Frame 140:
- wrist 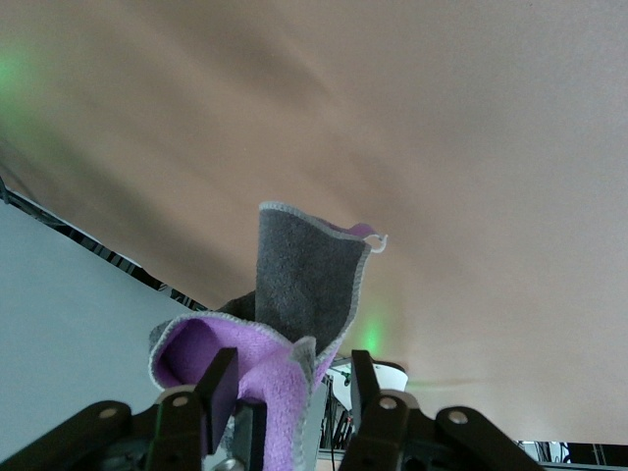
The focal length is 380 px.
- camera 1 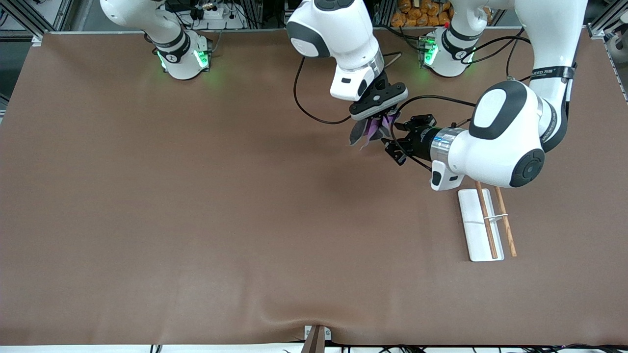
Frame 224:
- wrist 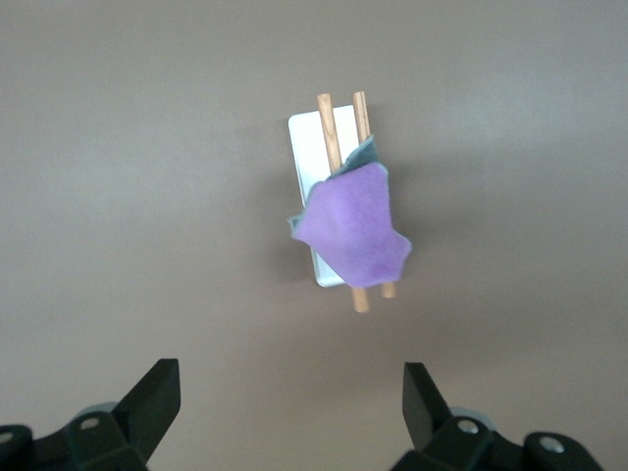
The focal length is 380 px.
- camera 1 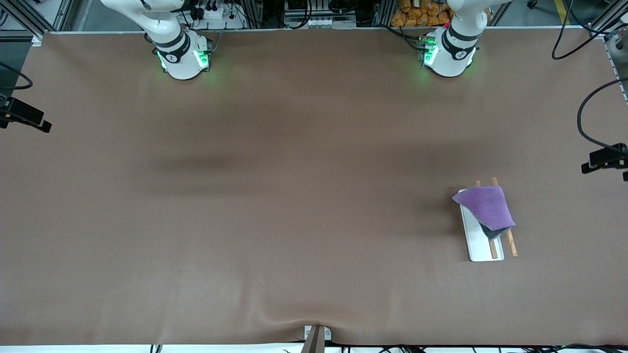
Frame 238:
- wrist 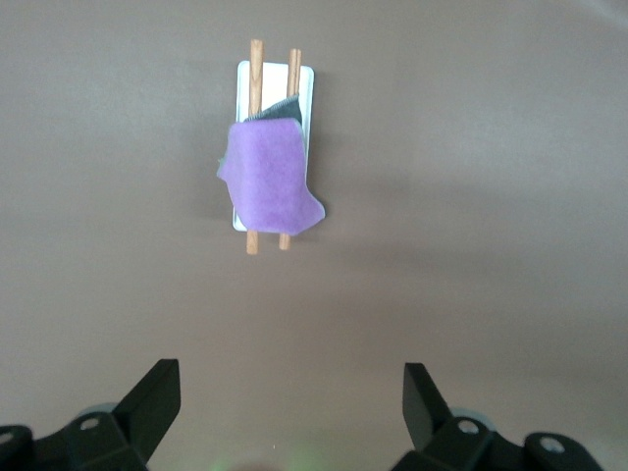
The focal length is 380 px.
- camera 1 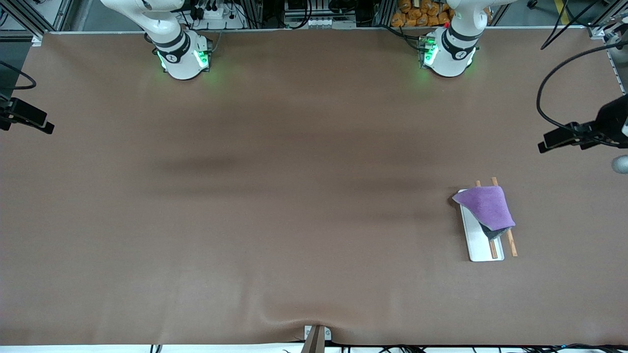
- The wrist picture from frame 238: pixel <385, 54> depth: 54.2 centimetres.
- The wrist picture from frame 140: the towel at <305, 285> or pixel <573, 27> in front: The towel at <305, 285>.
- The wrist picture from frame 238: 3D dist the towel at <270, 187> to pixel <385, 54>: 26.9 centimetres.
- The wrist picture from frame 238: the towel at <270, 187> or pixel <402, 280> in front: The towel at <270, 187>.
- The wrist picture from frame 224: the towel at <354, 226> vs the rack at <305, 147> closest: The towel.
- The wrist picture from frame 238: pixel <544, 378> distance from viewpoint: 68.5 centimetres.
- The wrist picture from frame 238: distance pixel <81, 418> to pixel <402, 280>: 55.7 centimetres.
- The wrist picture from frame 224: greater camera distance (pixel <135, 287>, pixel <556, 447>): Pixel <135, 287>.
